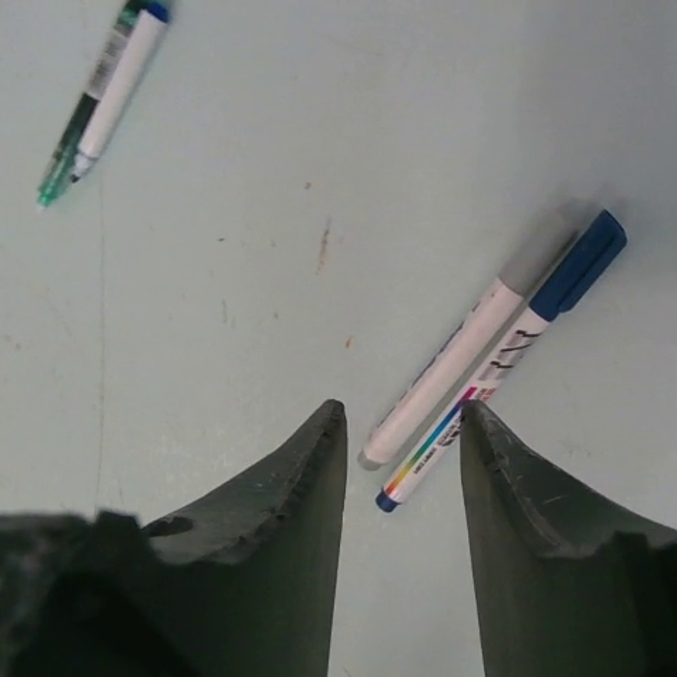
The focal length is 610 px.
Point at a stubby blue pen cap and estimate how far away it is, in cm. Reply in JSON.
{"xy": [600, 243], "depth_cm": 20.4}
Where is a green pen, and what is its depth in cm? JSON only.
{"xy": [57, 179], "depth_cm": 27.7}
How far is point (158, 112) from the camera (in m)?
0.26
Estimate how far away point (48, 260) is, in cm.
29.1
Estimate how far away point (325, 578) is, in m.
0.12
